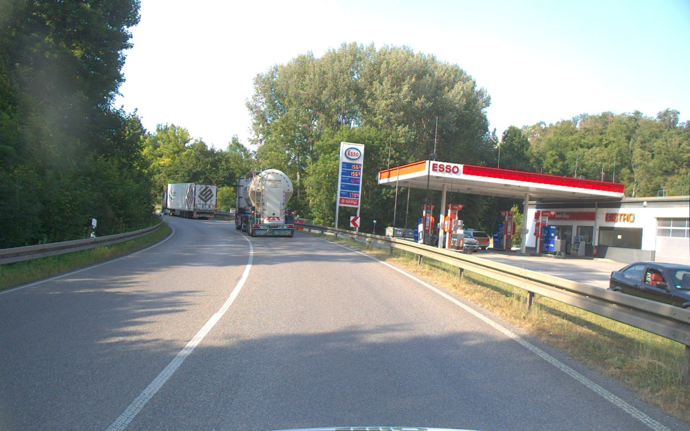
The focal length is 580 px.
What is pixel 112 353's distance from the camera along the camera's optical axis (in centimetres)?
622

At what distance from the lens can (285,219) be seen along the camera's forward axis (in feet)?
109

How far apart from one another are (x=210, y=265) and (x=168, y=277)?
3.01m

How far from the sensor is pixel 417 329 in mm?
7764

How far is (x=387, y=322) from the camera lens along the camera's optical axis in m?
8.21

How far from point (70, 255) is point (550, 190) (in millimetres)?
35867

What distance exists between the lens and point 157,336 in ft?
23.4

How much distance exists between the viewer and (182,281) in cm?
1286

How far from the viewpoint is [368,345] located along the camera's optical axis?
6869mm

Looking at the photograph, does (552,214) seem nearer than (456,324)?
No

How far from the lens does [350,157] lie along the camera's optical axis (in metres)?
43.2

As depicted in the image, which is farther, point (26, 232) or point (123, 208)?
point (123, 208)

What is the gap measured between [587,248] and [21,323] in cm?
4363

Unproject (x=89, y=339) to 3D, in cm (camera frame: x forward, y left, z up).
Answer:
(693, 312, -145)

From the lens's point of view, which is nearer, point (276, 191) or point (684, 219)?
point (276, 191)

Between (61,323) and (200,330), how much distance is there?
203 cm

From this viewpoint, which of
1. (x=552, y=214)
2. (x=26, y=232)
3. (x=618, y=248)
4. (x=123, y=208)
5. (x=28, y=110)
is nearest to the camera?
(x=26, y=232)

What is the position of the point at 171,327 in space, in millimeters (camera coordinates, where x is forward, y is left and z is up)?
(7650, 2358, -1454)

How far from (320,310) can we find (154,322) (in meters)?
2.51

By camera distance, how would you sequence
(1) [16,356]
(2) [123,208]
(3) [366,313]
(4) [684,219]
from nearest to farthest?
(1) [16,356] < (3) [366,313] < (2) [123,208] < (4) [684,219]

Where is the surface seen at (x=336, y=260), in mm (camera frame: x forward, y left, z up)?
(18842, 449, -1504)

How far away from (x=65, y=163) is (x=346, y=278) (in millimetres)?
16010

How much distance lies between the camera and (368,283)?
1289cm
